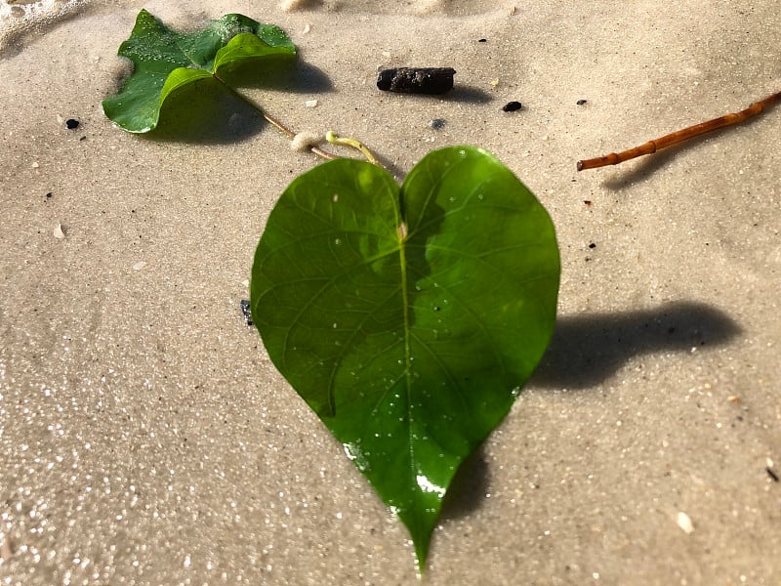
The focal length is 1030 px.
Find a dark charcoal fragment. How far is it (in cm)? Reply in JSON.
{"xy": [416, 80], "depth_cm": 29.1}
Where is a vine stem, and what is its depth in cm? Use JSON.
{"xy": [292, 134], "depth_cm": 28.7}
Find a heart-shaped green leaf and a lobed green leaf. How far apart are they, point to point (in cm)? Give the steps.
Heart-shaped green leaf: pixel (409, 311), depth ≈ 22.2 cm
Lobed green leaf: pixel (186, 62), depth ≈ 30.5 cm
Gap across the image ≈ 9.7 cm
Depth gap = 30.5 - 22.2 = 8.3 cm
Distance = √(gap across the image² + depth gap²) = √(9.7² + 8.3²) = 12.8 cm
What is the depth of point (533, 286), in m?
0.217
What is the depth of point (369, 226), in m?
0.219
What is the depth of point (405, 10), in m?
0.327
